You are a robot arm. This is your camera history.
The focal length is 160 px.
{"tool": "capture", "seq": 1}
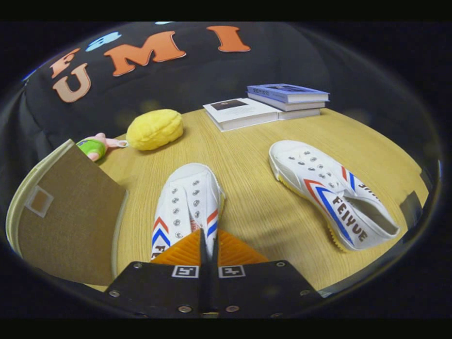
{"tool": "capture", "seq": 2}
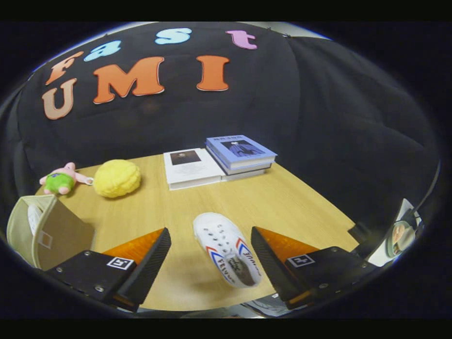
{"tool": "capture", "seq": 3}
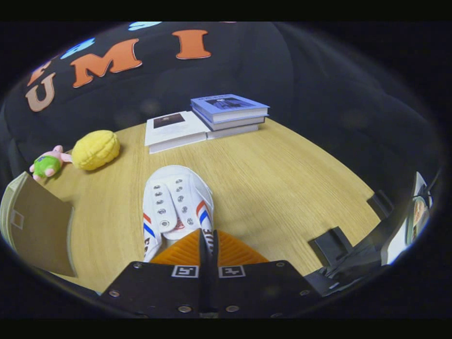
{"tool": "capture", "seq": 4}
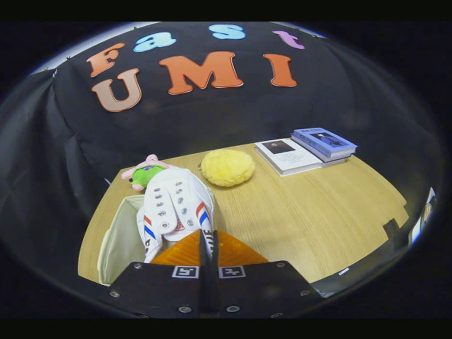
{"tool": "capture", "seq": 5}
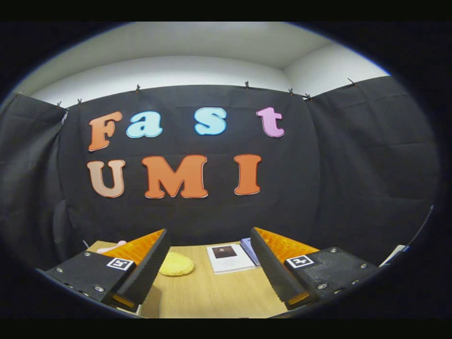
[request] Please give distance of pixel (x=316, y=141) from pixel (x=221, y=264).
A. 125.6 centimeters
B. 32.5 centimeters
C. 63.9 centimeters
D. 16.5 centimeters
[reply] A
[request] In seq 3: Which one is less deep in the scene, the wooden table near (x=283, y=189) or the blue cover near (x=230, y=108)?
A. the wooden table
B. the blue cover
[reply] A
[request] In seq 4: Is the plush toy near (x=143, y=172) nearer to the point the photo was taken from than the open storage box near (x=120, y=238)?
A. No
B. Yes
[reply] A
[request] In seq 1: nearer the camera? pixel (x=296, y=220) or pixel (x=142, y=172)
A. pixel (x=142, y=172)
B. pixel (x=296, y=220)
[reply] B
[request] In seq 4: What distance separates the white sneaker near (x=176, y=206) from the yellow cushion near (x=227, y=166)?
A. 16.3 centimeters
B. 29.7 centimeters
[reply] B
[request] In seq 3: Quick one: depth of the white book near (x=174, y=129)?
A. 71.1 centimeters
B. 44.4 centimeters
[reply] B
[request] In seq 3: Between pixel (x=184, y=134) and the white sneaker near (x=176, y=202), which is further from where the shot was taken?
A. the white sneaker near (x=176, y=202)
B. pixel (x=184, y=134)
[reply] B
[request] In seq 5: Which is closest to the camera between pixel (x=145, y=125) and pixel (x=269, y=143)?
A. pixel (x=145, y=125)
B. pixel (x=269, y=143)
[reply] A
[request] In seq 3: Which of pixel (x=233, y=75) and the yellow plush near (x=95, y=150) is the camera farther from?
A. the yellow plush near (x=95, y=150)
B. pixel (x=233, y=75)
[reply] B
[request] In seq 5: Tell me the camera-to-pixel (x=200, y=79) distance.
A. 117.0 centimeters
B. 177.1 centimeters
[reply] B
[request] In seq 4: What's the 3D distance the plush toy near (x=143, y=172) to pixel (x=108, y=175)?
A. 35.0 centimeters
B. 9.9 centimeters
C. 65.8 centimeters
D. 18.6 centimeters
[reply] C
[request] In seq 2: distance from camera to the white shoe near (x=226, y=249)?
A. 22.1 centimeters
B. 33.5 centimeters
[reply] A
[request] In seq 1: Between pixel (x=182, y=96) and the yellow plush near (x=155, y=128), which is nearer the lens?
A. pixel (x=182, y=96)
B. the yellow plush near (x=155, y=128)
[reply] B
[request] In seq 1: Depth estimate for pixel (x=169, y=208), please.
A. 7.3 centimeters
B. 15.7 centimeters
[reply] B
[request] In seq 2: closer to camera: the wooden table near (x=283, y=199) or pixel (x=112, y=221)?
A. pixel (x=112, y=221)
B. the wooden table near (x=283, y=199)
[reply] A
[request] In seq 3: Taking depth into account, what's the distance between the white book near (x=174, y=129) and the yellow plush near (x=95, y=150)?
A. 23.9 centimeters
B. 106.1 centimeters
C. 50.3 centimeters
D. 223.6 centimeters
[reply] A
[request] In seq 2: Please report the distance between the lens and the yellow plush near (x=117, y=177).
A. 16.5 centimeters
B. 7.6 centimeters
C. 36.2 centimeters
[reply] C
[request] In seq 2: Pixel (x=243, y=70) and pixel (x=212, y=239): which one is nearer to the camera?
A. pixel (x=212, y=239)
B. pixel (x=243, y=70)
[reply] A
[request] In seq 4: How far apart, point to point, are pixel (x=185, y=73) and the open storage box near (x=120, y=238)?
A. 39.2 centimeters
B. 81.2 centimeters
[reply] B
